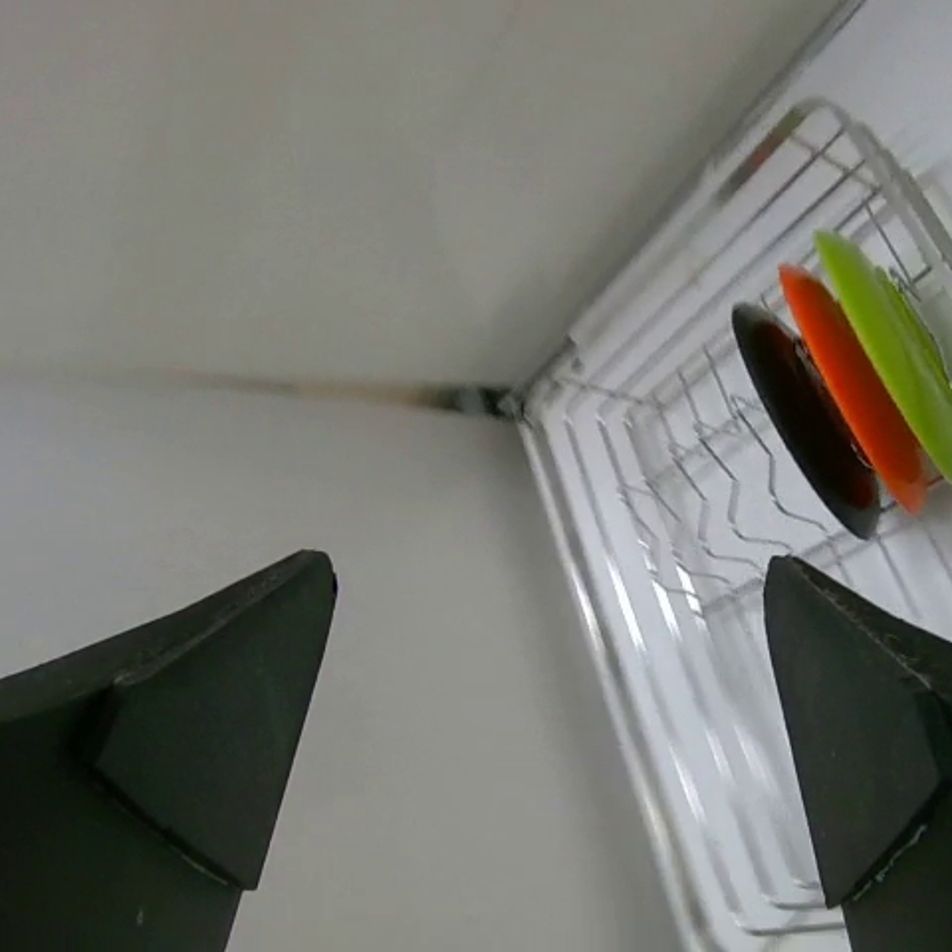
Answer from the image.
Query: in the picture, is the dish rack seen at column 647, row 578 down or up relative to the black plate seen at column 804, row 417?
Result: Down
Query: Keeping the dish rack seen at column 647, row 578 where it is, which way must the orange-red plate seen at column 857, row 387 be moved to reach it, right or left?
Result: Left
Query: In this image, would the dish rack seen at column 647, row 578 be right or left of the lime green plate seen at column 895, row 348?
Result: Left
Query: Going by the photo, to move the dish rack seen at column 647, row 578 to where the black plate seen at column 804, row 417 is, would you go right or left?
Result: Right
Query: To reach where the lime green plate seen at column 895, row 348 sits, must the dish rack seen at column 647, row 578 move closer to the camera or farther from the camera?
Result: Closer
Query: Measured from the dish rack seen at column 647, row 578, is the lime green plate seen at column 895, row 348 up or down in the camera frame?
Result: Up
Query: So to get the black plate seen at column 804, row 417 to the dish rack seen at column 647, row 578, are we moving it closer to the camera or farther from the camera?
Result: Farther
